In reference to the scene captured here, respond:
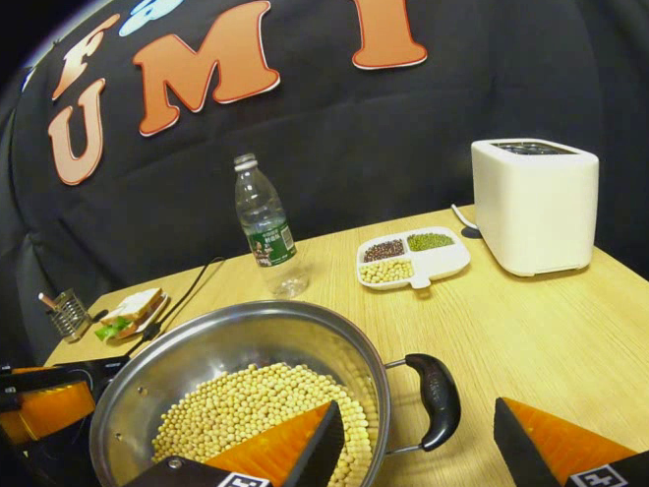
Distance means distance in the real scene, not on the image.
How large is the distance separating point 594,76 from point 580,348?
2.581 feet

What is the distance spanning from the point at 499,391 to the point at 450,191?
547 mm

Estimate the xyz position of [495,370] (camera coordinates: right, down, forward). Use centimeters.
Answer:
(13.2, 11.6, 20.6)

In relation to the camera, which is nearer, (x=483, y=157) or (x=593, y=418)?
(x=593, y=418)

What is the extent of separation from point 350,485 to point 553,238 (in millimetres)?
321

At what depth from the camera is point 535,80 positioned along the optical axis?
0.51 meters

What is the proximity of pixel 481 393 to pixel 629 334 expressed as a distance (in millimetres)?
159

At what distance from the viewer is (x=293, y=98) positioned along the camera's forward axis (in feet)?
1.95

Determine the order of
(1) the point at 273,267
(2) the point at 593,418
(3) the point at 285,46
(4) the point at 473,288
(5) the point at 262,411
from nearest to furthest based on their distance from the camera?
(2) the point at 593,418
(5) the point at 262,411
(4) the point at 473,288
(1) the point at 273,267
(3) the point at 285,46

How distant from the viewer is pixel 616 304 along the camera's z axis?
20.8 centimetres

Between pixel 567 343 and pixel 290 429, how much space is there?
23.9 cm

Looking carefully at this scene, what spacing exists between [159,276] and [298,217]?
429 millimetres

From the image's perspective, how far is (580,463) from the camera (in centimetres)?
5.0

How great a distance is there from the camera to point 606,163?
546mm

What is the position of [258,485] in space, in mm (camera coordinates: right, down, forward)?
(-28, 80, 68)

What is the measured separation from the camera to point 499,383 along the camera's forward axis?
191 millimetres

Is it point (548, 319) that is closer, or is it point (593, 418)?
point (593, 418)

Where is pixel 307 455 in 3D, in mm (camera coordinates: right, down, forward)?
(-13, 87, 93)

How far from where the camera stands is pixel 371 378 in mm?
179

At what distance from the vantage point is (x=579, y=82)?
0.48 m

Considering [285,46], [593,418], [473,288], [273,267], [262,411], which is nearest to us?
[593,418]

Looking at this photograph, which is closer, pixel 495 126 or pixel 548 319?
pixel 548 319

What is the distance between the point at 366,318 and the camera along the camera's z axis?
0.34 metres
